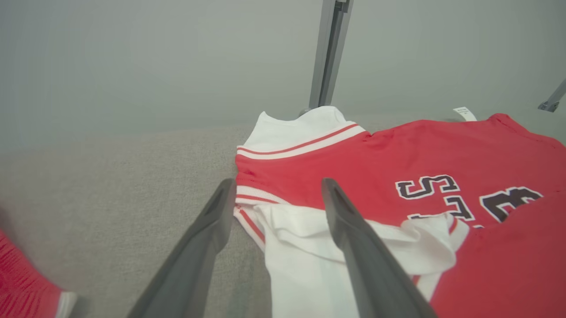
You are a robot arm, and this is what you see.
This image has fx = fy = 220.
Tell me the distance between the camera and the surface at column 380, row 81.
Answer:
596 millimetres
Tell me the distance between the camera and the surface at column 204, row 46.
Answer:
446 millimetres
Tell me the distance between the camera and the surface at column 175, row 57.
Answer:
447 millimetres
Tell me the distance between the camera and the surface at column 437, row 251.
Answer:
142 millimetres
Tell me the distance between the camera and the surface at column 473, row 22.
Answer:
529 millimetres
Tell me the distance between the camera and the surface at column 468, row 289.
Answer:
134 millimetres
From the camera, how far is the surface at column 192, row 127?
Answer:
557 millimetres
